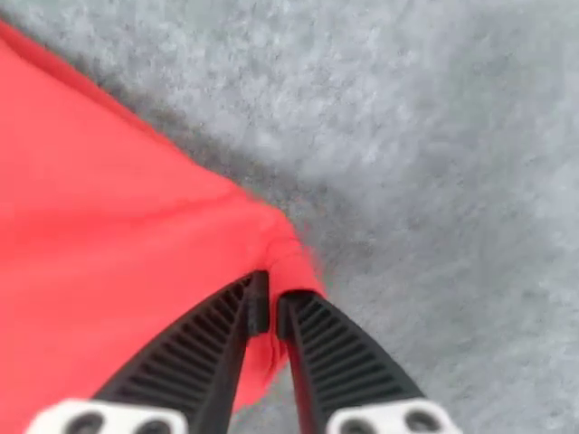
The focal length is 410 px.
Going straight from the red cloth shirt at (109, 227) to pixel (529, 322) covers 19.6 centimeters.
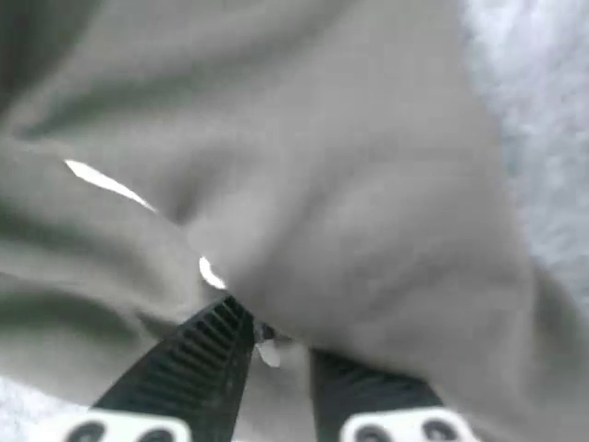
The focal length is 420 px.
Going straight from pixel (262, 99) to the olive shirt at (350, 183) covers 2.9 centimeters.
